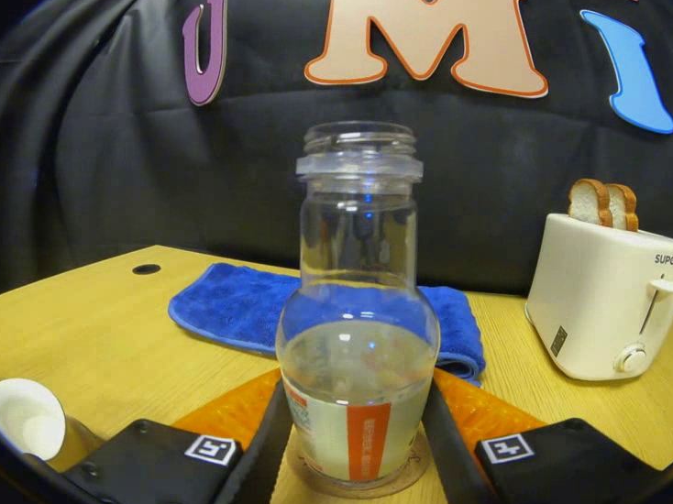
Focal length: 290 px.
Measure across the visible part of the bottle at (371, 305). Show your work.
Real size ≈ 4.9 cm
Endpoints: (291, 296), (434, 313)
Apparent size = √((434 - 291)² + (313 - 296)²) = 144 px
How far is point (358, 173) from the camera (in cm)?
7.9
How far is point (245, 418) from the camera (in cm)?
8.4
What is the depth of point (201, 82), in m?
0.407
